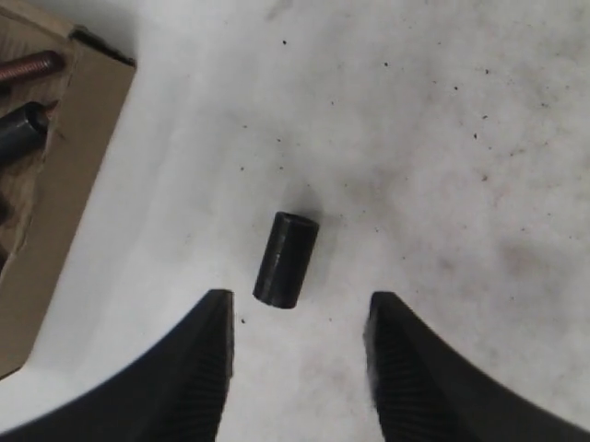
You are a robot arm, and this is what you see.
estimated width of the short black metal cylinder (inches)	0.7
length of the short black metal cylinder (inches)	1.4
